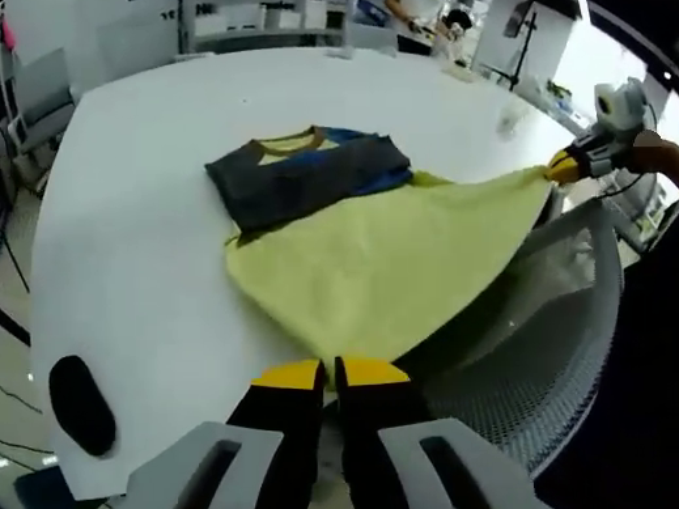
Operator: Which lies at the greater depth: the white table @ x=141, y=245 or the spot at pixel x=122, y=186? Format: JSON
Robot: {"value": "spot at pixel x=122, y=186"}
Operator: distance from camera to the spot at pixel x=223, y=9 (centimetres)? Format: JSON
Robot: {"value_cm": 145}
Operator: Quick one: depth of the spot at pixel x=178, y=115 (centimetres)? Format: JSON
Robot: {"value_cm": 47}
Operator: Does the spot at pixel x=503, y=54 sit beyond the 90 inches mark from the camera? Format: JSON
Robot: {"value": true}
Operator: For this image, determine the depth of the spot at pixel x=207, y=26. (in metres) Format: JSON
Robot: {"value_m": 1.35}
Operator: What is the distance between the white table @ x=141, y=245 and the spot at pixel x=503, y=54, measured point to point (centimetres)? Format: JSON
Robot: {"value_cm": 553}
